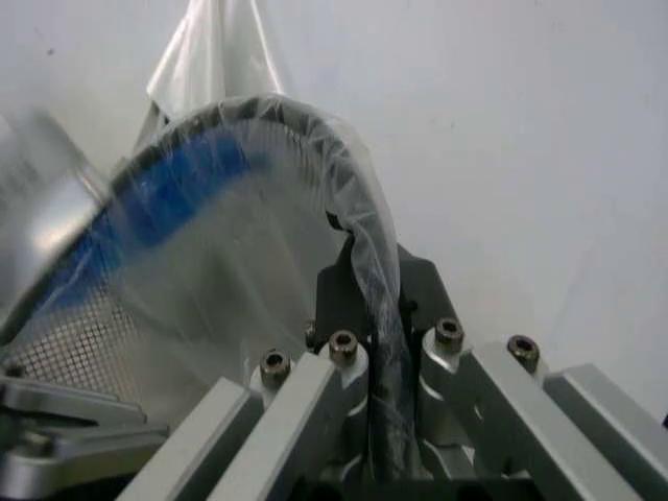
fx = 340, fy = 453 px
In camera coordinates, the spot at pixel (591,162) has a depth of 29.8cm.
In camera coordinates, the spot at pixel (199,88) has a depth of 33.7cm.
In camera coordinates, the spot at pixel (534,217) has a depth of 31.9cm.
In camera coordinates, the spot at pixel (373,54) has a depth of 32.2cm.
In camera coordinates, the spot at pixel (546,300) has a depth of 33.4cm.
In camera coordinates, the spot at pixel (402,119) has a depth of 32.9cm.
